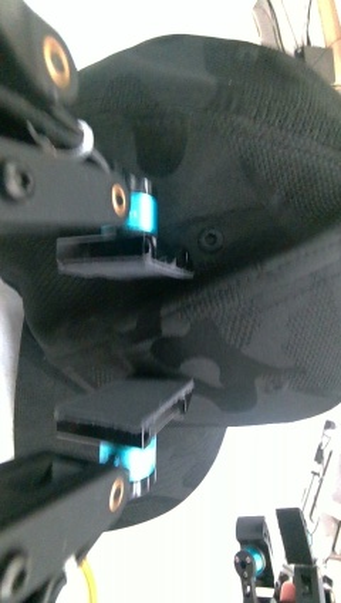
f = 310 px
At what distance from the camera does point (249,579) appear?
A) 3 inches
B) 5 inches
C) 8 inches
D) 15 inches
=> C)
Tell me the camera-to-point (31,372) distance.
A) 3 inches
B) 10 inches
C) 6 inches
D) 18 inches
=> C)
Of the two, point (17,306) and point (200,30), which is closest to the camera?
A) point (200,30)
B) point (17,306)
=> B)
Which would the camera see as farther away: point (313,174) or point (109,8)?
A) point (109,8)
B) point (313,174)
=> A)
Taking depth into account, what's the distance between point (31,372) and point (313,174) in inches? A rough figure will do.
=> 6 inches
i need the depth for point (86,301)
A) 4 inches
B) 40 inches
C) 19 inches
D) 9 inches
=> A)
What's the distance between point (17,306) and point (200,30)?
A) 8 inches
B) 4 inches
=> A)
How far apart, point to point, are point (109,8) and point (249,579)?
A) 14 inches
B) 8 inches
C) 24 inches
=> A)
